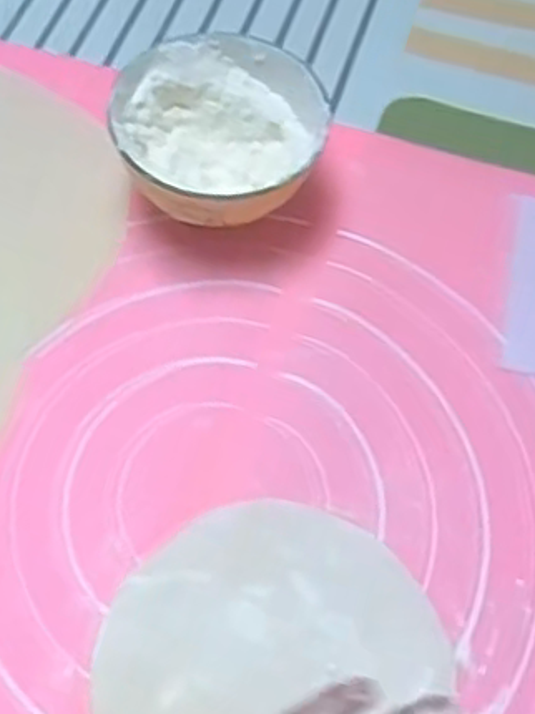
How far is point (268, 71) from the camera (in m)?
0.503
